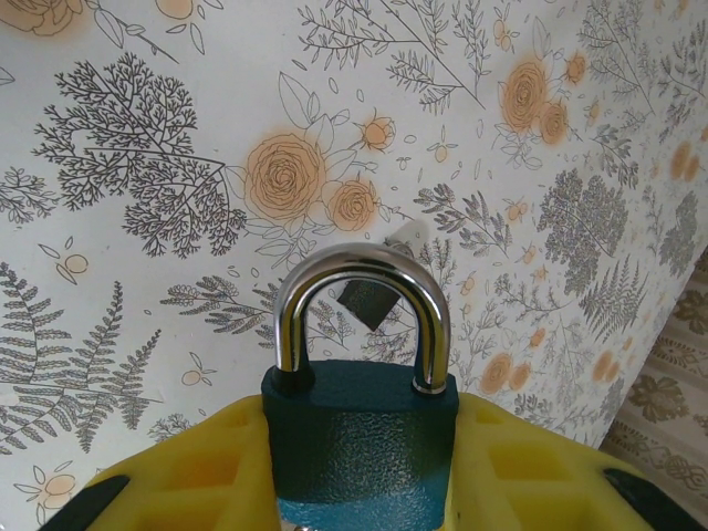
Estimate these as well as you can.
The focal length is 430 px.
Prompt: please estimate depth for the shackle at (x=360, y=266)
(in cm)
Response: Roughly 7.3 cm from the viewpoint.

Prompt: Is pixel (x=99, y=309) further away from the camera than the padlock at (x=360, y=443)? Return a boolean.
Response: true

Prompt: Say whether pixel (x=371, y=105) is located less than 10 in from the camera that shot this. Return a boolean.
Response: true

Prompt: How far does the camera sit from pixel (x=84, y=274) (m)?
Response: I'd estimate 0.164 m.

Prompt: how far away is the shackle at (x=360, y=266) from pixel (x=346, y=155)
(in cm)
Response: Roughly 15.1 cm in a straight line.

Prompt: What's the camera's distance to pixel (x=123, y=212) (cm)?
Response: Close to 16.5 cm.

